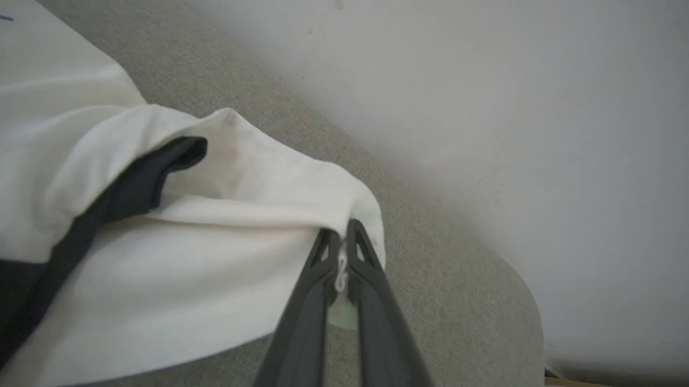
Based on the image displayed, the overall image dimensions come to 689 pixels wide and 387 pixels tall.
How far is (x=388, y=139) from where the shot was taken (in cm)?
35.6

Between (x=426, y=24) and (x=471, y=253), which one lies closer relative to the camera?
(x=426, y=24)

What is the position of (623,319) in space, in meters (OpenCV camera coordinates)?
(0.451, 0.202, 0.398)

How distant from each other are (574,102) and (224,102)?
30.9 cm

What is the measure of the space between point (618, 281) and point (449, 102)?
353 mm

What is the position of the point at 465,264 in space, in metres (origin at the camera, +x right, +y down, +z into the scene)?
(0.138, 0.079, 0.292)

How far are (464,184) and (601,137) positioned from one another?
145 mm

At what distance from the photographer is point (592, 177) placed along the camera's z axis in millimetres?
271

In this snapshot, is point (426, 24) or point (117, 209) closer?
point (117, 209)

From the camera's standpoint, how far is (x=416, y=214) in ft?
0.928

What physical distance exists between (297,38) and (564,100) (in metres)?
0.282

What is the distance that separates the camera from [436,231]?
28.7 centimetres

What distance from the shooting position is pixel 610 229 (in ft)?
0.995

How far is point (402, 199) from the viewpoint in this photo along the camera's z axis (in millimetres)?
282

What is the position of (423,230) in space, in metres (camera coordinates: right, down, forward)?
(0.086, 0.039, 0.278)

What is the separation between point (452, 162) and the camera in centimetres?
33.7

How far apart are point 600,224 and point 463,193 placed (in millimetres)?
159

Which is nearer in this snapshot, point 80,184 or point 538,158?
point 80,184

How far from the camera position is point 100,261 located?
0.472 feet

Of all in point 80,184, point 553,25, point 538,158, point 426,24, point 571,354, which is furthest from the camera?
point 571,354

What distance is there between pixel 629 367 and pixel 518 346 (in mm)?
453

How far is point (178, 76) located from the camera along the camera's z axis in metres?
0.210

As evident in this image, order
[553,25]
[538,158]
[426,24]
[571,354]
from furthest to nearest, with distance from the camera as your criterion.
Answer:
[571,354] → [538,158] → [426,24] → [553,25]
